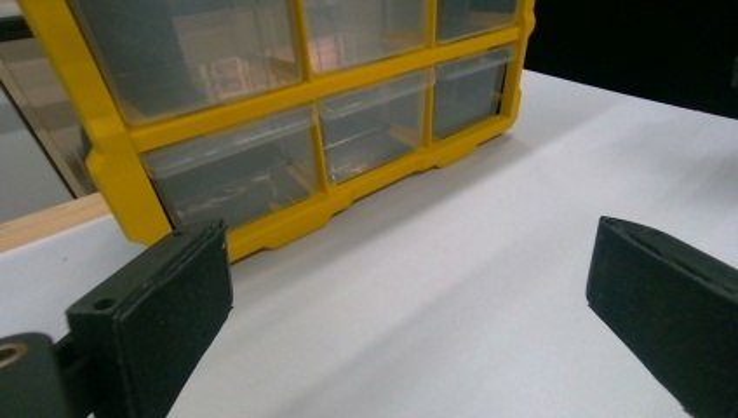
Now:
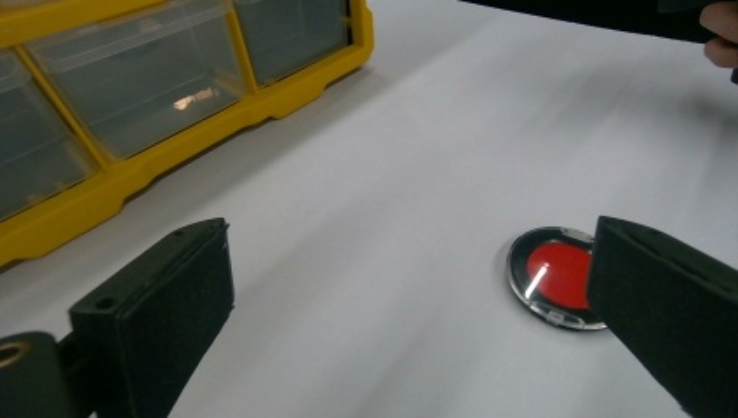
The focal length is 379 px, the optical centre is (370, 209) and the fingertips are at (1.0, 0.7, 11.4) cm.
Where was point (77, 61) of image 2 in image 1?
[340, 112]
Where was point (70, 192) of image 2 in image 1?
[300, 205]
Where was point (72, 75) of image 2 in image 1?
[331, 122]
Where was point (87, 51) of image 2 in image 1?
[348, 106]
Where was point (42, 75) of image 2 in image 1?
[319, 120]
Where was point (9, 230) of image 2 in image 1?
[264, 226]
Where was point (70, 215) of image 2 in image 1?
[299, 221]
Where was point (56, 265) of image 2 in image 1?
[285, 257]
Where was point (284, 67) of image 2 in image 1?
[447, 128]
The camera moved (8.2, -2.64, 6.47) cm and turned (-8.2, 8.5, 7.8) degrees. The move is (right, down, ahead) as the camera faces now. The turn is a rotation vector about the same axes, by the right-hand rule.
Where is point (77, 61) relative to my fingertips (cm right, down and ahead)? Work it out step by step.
In image 1: (340, 112)
Lens distortion: small
With the camera's turn undone = (340, 112) rotated by (8.2, -8.5, -7.8) degrees = (262, 58)
Shift in x = 262 - 77 = 185 px
Pixels from centre = 262 - 370 = -108 px
Depth = (focal length * move right - pixels from centre * move ahead) / shift = (379 * 8.2 - (-108) * 6.47) / 185 = (3107.8 - (-698.76)) / 185 = 3806.56 / 185 = 20.6 cm
Right of the camera: about -16.1 cm
Down from the camera: about -8.1 cm
From the fingertips = (right, down, depth) - fingertips = (-16.1, -8.1, 20.6) - (1.0, 0.7, 11.4) = (-17.1, -8.8, 9.2) cm
Between the fingers? no
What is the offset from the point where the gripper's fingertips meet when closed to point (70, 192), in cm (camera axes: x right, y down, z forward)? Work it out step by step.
In image 1: (300, 205)
Lens distortion: small
With the camera's turn undone = (300, 205) rotated by (8.2, -8.5, -7.8) degrees = (235, 163)
Shift in x = 235 - 70 = 165 px
Pixels from centre = 235 - 370 = -135 px
Depth = (focal length * move right - pixels from centre * move ahead) / shift = (379 * 8.2 - (-135) * 6.47) / 165 = (3107.8 - (-873.45)) / 165 = 3981.25 / 165 = 24.1 cm
Right of the camera: about -19.3 cm
Down from the camera: about -1.1 cm
From the fingertips = (right, down, depth) - fingertips = (-19.3, -1.1, 24.1) - (1.0, 0.7, 11.4) = (-20.3, -1.8, 12.7) cm
Between the fingers? no
